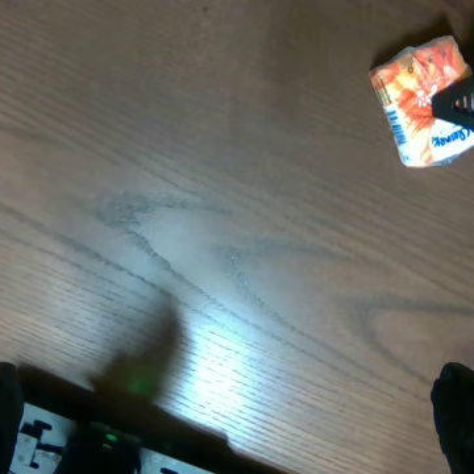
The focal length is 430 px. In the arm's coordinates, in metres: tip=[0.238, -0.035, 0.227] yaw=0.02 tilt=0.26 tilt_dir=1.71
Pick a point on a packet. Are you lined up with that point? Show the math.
Packet: pixel (428, 66)
Going straight down, the gripper lands at: (231, 221)
Error right in the picture ≈ 0.126 m
Error up in the picture ≈ 0.108 m
Picture right, in the arm's axes = (cos(yaw), sin(yaw)) = (cos(0.02), sin(0.02)) = (1.000, 0.020)
Picture up, in the arm's axes = (-sin(yaw), cos(yaw)) = (-0.020, 1.000)
Move = error right · picture right + error up · picture up = 0.126 · (1.000, 0.020) + 0.108 · (-0.020, 1.000) = (0.124, 0.111) m
New position = tip + move = (0.238, -0.035) + (0.124, 0.111) = (0.362, 0.076) m
Distance to move = √(0.124² + 0.111²) = 0.166 m
Lined up (within 0.02 m)? 0.166 ≥ 0.02, so no
